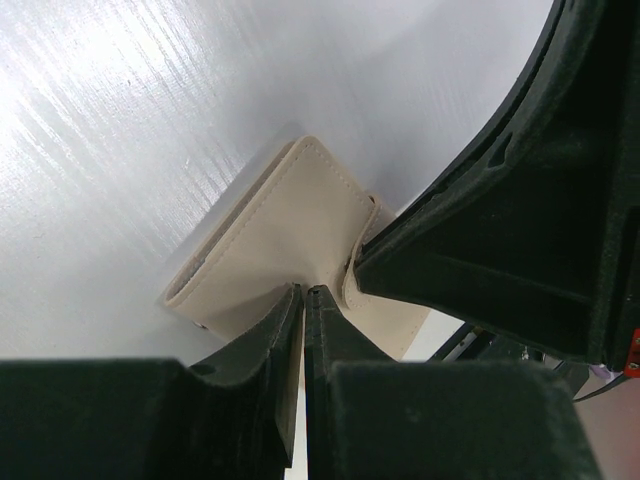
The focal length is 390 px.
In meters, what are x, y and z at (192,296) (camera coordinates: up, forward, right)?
(-0.017, 0.130, -0.043)

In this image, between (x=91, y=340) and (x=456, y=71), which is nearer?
(x=91, y=340)

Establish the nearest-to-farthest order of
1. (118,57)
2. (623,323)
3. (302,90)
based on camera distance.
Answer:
(623,323) → (118,57) → (302,90)

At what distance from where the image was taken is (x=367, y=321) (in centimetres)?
17.1

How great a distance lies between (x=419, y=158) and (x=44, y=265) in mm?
154

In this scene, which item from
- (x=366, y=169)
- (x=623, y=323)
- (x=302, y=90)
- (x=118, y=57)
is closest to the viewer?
(x=623, y=323)

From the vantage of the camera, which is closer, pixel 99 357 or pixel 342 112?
pixel 99 357

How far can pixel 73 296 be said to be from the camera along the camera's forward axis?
122mm

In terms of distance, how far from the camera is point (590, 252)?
0.321 ft

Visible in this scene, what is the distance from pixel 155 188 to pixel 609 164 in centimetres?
12.4

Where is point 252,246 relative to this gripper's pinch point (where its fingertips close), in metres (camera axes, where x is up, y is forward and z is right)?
(0.018, -0.012, -0.018)

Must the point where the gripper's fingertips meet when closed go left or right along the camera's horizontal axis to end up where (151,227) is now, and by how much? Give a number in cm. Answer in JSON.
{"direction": "left", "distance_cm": 5.1}

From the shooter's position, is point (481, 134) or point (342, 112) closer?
point (481, 134)

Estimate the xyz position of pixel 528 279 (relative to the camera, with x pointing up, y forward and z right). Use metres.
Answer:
(-0.010, 0.111, 0.059)

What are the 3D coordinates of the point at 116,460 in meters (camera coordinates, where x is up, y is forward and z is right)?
(-0.017, 0.030, -0.016)

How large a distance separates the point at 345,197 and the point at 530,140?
0.081 m

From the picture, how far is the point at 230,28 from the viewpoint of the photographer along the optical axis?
131 millimetres

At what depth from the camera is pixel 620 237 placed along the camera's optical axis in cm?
8.1

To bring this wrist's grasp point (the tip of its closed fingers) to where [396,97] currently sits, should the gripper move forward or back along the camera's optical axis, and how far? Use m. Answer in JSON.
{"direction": "forward", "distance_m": 0.022}

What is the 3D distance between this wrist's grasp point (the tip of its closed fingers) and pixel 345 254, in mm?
24

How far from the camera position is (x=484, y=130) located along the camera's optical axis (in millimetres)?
121

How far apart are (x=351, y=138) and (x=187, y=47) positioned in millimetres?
70

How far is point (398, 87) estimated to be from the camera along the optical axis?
17.1cm

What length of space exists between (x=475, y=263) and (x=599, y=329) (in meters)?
0.035

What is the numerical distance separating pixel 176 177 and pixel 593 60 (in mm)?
116

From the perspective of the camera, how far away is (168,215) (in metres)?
0.132

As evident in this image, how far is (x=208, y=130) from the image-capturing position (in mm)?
133
